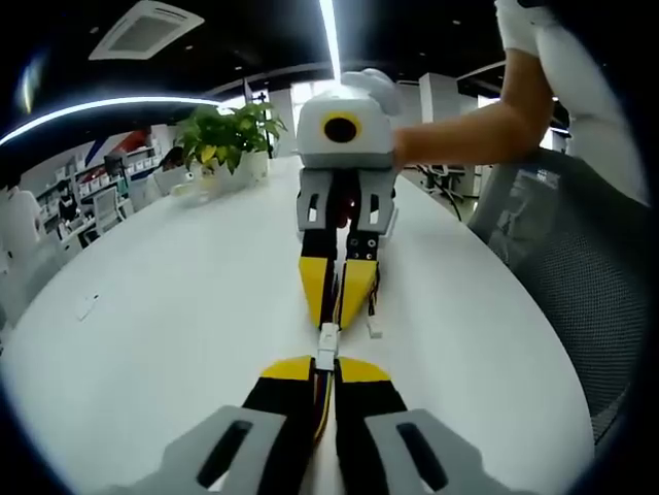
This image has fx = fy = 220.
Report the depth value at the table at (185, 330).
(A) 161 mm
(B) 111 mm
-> (A) 161 mm
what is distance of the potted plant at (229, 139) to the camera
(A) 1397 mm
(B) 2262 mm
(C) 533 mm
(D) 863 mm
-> (C) 533 mm
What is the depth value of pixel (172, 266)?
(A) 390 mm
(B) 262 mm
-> (B) 262 mm
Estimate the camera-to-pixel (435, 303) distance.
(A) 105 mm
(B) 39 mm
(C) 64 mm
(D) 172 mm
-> (D) 172 mm
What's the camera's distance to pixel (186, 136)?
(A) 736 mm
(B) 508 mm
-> (B) 508 mm
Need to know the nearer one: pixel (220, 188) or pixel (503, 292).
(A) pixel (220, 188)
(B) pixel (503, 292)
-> (B) pixel (503, 292)
